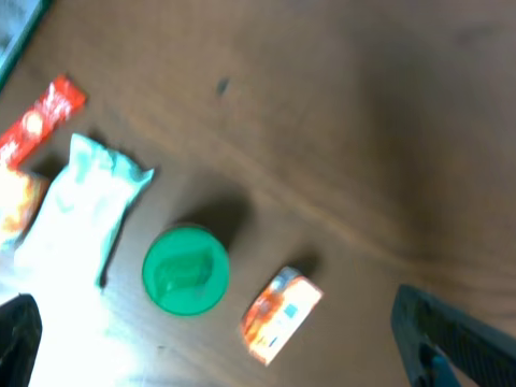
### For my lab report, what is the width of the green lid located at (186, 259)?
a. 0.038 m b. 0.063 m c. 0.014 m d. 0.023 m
b

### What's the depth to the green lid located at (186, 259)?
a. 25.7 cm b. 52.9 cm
a

